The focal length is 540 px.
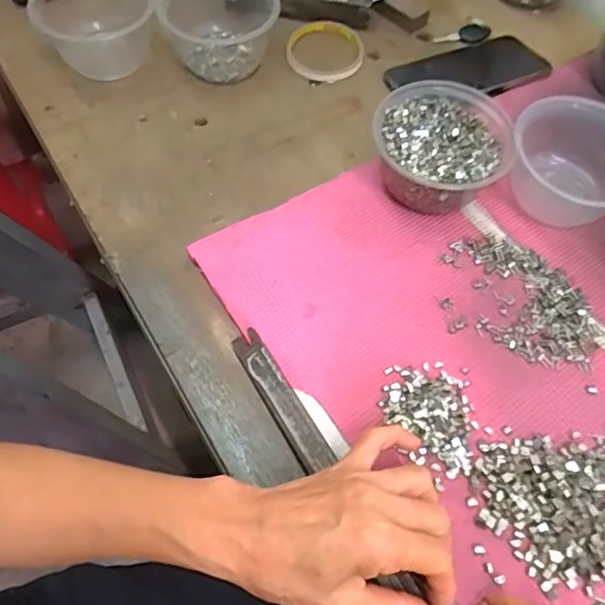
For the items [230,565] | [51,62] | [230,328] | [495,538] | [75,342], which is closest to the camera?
[230,565]

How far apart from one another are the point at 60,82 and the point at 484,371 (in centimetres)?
48.3

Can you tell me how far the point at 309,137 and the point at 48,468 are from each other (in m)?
0.37

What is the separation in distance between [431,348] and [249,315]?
0.14 meters

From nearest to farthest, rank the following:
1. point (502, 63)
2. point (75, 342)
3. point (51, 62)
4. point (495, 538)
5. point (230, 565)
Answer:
point (230, 565), point (495, 538), point (51, 62), point (502, 63), point (75, 342)

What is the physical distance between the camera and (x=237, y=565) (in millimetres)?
283

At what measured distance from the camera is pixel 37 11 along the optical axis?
1.847 ft

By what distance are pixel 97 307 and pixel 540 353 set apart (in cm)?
83.0

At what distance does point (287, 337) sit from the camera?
1.355 ft

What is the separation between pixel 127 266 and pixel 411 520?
0.29 metres

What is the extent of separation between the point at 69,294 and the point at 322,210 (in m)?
0.71

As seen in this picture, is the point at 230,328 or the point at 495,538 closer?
the point at 495,538

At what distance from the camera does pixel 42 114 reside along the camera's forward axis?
1.719 ft

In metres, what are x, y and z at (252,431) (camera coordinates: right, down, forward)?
(-0.035, 0.092, 0.386)

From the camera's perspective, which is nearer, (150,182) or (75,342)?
(150,182)

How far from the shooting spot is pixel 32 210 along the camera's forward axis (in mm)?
1157

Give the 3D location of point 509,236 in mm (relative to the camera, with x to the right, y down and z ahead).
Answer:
(176, -56, 461)

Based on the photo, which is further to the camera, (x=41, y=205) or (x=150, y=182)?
(x=41, y=205)

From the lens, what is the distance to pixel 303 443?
1.191ft

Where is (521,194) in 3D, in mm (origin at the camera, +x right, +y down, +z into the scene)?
(193, -95, 481)

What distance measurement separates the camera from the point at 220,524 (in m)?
0.29

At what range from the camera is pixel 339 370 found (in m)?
0.40

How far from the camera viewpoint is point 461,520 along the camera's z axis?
13.79 inches
